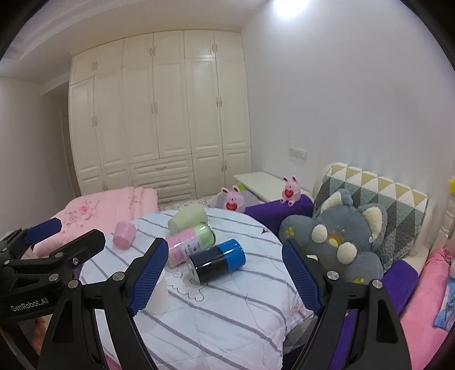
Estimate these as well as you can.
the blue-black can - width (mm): 60
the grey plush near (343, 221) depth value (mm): 646
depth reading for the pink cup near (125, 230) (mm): 445
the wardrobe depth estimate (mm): 1842
